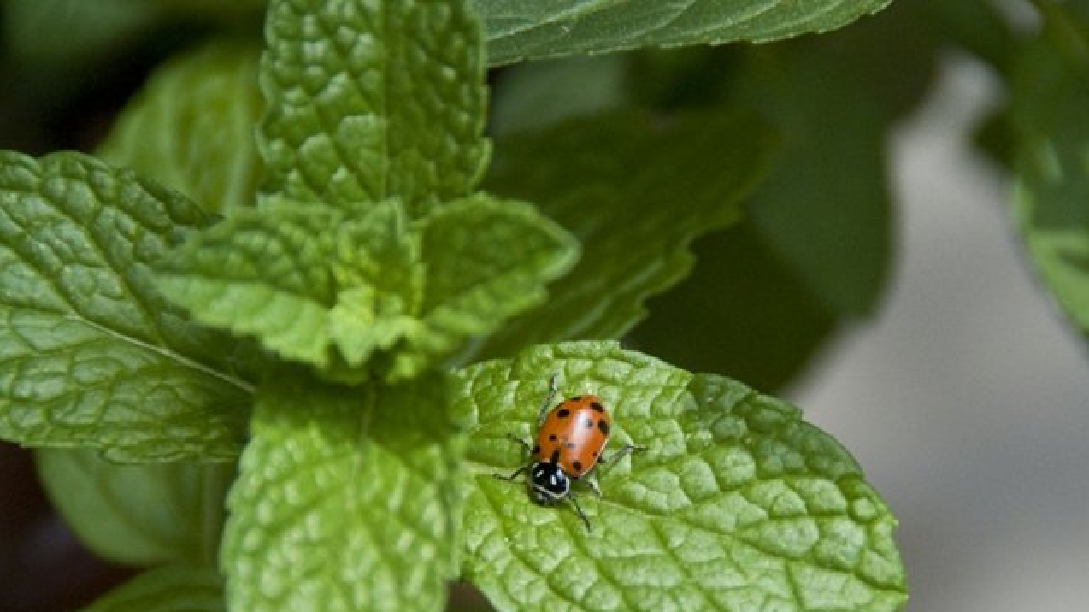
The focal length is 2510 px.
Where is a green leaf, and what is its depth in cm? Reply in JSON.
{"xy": [676, 520], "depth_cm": 13.5}
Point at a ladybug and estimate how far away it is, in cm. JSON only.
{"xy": [568, 448], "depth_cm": 13.4}
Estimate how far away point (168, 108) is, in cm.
16.7
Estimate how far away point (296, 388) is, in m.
0.134
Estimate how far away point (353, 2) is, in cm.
13.1
